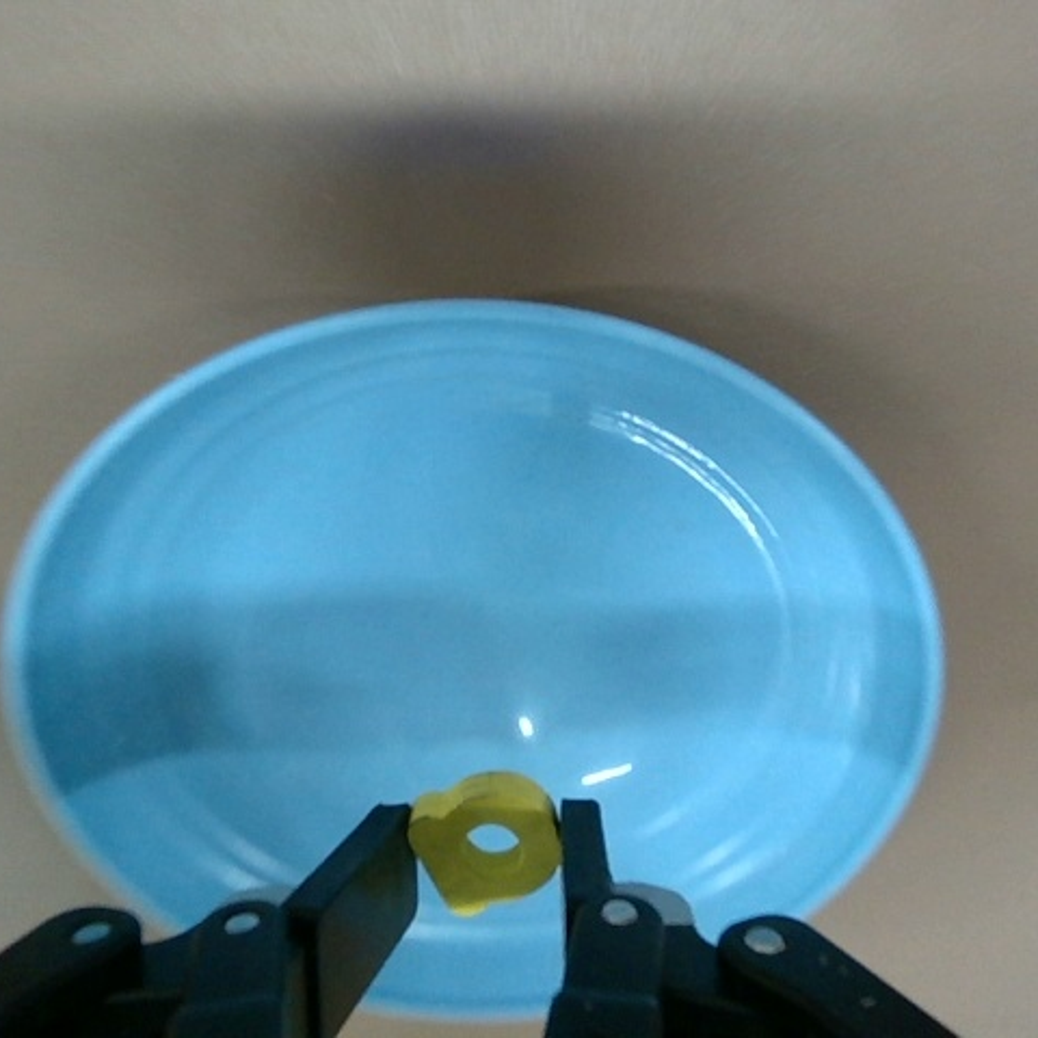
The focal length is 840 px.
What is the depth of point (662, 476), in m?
0.172
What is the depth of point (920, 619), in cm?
16.9
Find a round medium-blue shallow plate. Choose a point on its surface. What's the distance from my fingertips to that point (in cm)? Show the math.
Where the fingertips would meet: pixel (477, 845), depth ~ 16.4 cm
Round medium-blue shallow plate: pixel (264, 563), depth ~ 18.1 cm
Forward = object depth - fingertip depth = 18.1 - 16.4 = 1.7 cm
Right of the fingertips ~ -4.7 cm
Down from the fingertips ~ -5.5 cm
Distance = sqrt(forward**2 + right**2 + down**2) = sqrt(1.7**2 + (-4.7)**2 + (-5.5)**2) = 7.4 cm
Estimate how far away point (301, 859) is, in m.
0.219
